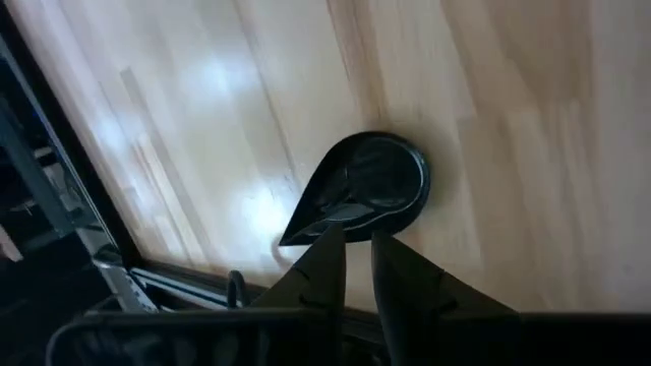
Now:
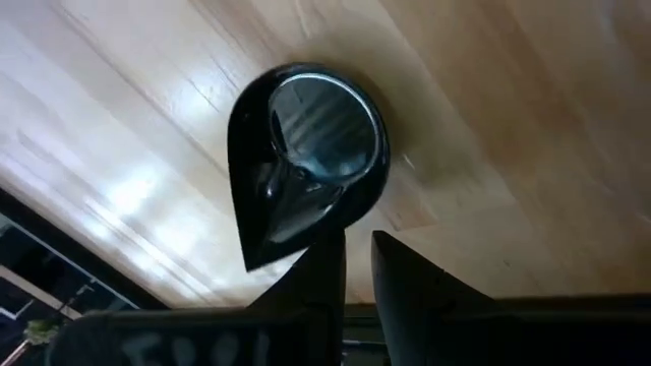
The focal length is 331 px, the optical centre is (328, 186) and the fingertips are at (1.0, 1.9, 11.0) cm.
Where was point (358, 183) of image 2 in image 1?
[392, 215]
